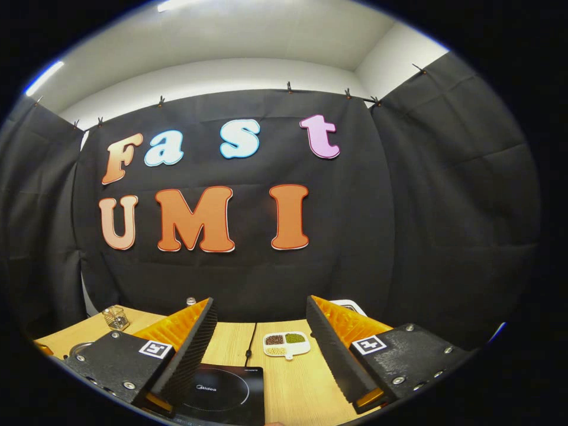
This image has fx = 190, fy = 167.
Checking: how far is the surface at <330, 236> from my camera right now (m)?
0.779 metres
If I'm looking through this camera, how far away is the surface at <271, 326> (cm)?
61.5 centimetres
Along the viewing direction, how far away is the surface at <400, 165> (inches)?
31.3 inches
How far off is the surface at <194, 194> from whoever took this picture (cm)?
72.3 centimetres
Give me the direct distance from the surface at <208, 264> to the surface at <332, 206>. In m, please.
0.588 metres
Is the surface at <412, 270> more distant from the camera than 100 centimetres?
No
